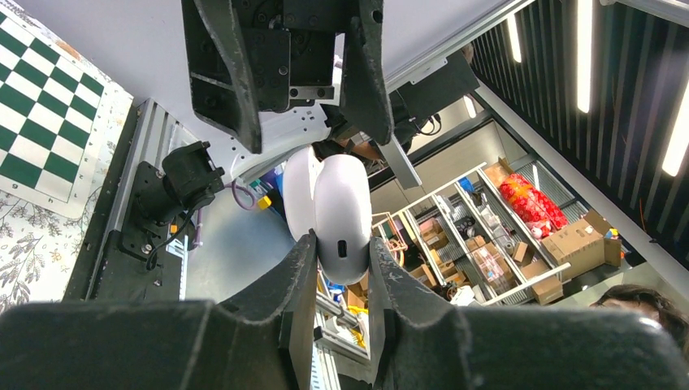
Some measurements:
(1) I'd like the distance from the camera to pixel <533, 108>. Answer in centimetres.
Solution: Approximately 430.1 centimetres.
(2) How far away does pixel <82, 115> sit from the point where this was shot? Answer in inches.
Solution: Looks like 21.9 inches.
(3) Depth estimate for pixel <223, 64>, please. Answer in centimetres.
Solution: 19.8 centimetres, roughly.
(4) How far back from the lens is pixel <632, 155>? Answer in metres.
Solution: 3.073 metres.
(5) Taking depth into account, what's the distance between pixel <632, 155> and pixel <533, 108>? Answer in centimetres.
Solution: ~144.9 centimetres
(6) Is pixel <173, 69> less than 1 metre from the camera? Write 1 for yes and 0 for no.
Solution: 1
